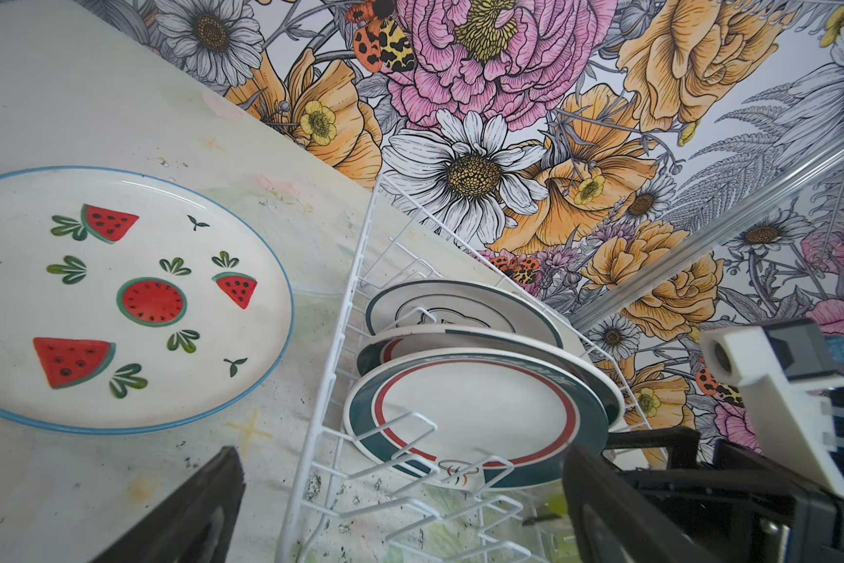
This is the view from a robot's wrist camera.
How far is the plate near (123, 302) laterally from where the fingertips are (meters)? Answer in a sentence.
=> The sideways correction needed to align the end effector with the plate near (123, 302) is 0.190 m left.
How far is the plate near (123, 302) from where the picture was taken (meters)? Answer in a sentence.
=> Judging by eye, the plate near (123, 302) is 0.224 m from the camera.
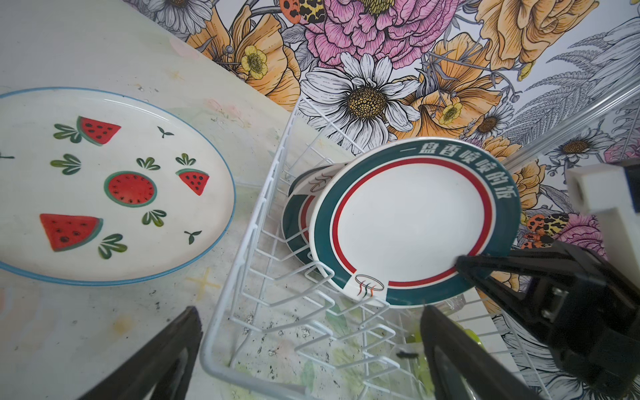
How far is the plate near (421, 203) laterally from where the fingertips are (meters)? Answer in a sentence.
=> The sideways correction needed to align the end effector with the plate near (421, 203) is 0.104 m right.
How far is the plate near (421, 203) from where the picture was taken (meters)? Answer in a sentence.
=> Judging by eye, the plate near (421, 203) is 0.209 m from the camera.
